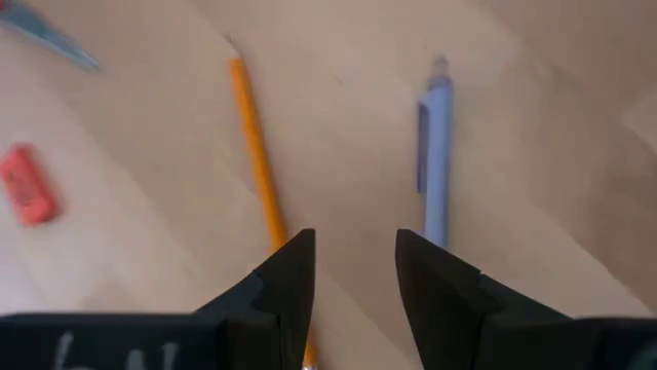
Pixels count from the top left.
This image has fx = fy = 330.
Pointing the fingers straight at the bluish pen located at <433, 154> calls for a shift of 3.8 cm to the right and 1.5 cm up.
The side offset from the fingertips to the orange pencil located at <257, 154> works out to 4.8 cm to the left.
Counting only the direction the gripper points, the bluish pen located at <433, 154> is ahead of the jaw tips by 5.3 cm.
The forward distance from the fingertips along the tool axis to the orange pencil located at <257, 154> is 7.2 cm.
